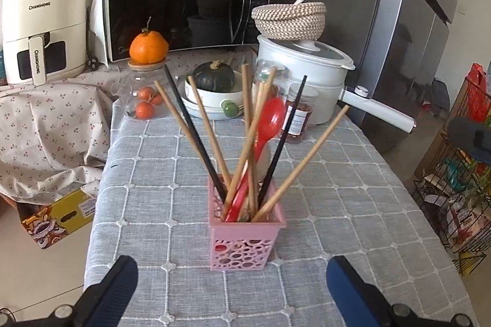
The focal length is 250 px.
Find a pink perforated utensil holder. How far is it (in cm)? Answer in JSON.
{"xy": [238, 246], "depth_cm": 27.3}
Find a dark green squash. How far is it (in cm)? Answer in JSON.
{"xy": [216, 77], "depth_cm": 50.1}
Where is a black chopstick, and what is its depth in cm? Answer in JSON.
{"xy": [218, 183], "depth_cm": 26.9}
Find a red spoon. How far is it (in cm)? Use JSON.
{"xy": [274, 110], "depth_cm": 24.5}
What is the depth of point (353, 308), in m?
0.080
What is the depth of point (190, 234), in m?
0.341
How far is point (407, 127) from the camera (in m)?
0.488
